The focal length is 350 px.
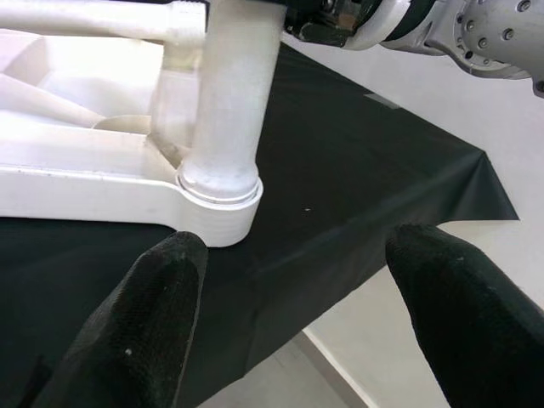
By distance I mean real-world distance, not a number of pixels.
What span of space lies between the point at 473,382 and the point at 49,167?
0.239 metres

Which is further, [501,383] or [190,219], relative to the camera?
[190,219]

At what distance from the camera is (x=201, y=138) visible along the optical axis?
0.702 feet

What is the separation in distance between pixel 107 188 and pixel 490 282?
0.218 metres

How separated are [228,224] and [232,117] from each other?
75mm

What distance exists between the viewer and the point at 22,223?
0.732 ft

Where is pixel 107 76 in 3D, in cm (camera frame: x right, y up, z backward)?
(-18.1, 13.9, -37.0)

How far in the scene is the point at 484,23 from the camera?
0.182m

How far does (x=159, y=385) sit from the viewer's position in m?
0.066

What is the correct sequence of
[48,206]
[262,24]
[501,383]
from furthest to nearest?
[48,206]
[262,24]
[501,383]

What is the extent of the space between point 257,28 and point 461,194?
1.478ft

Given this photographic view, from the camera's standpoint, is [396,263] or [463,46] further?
[463,46]

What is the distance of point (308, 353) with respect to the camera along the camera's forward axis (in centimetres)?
92.3

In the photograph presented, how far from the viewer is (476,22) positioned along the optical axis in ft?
0.605

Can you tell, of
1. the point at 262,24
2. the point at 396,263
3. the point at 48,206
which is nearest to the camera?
the point at 396,263

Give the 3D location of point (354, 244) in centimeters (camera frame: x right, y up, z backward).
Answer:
(7.1, -3.6, -32.2)

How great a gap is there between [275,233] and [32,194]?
6.48 inches

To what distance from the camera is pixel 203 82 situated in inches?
7.77

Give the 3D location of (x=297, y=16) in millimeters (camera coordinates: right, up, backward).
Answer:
(10, 92, -169)

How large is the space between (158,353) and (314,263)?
23.0cm

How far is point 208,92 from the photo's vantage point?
0.196 metres

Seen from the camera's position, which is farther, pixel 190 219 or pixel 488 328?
pixel 190 219

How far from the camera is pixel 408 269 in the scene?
8.8 cm
